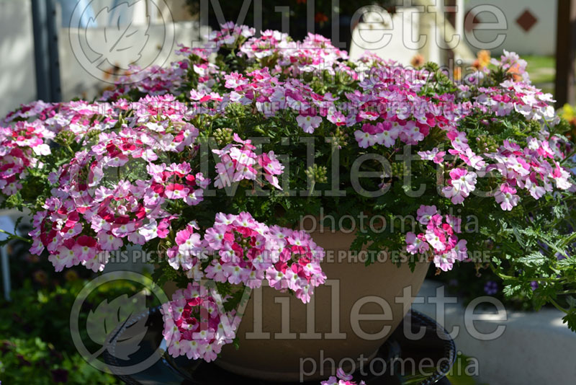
### Ignore everything else; how wide is the pink verbena flower seen at (x=197, y=323)?
73 mm

### Looking at this photo, what's the depth of the terracotta flower pot?
1008 mm

### Next, the distance between the terracotta flower pot seen at (x=326, y=321) and the pink verbena flower seen at (x=197, y=323).
161 mm

